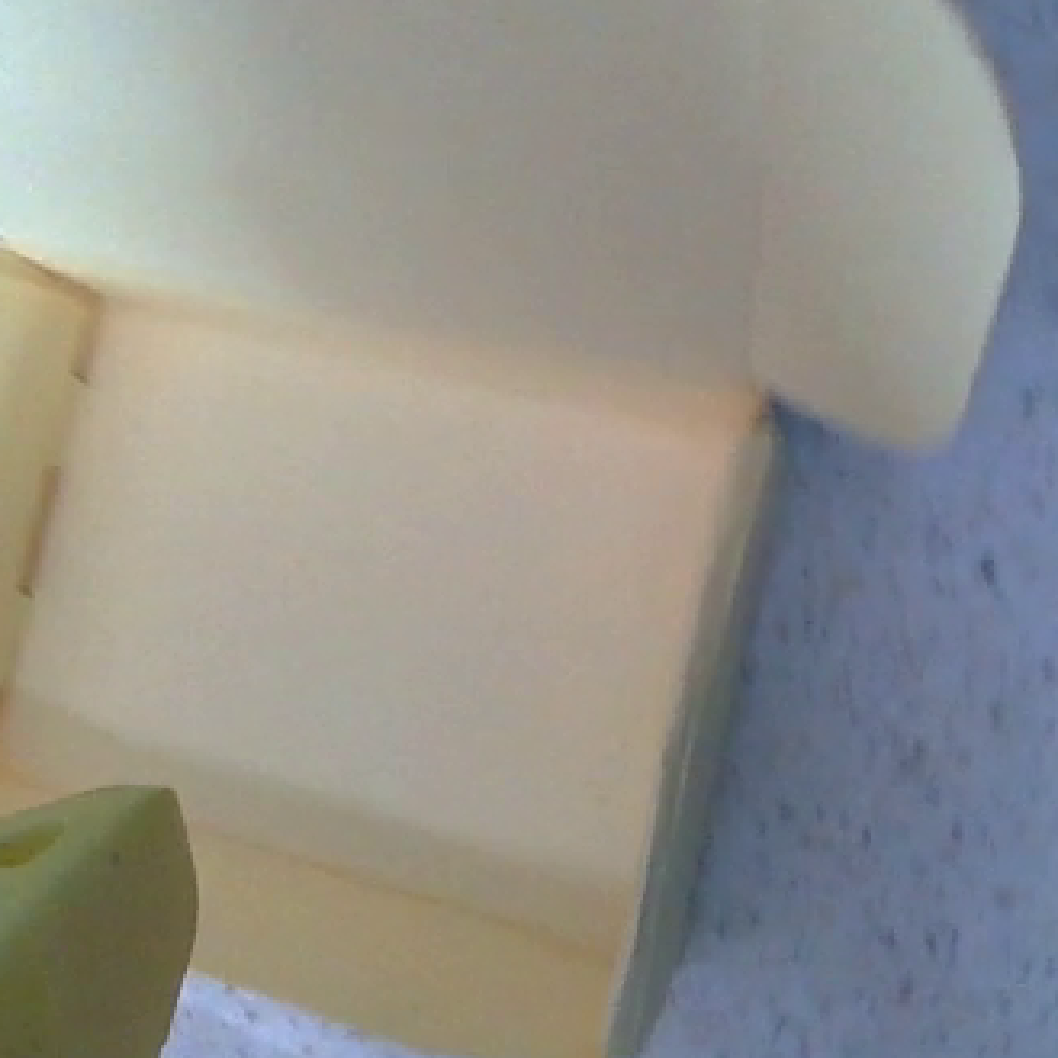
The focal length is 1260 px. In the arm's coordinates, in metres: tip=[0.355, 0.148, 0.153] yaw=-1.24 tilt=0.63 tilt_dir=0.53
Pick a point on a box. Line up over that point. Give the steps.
Box: at (377, 625)
Going straight down, the gripper lands at: (765, 687)
Gap right in the picture ≈ -0.074 m
Gap up in the picture ≈ 0.012 m
Picture right, in the arm's axes = (cos(yaw), sin(yaw)) = (cos(-1.24), sin(-1.24)) = (0.325, -0.946)
Picture up, in the arm's axes = (-sin(yaw), cos(yaw)) = (0.946, 0.325)
Move = gap right · picture right + gap up · picture up = -0.074 · (0.325, -0.946) + 0.012 · (0.946, 0.325) = (-0.013, 0.074) m
New position = tip + move = (0.355, 0.148) + (-0.013, 0.074) = (0.342, 0.222) m
Distance to move = √((-0.013)² + 0.074²) = 0.075 m
Already lined up (within 0.02 m)? 0.075 ≥ 0.02, so no
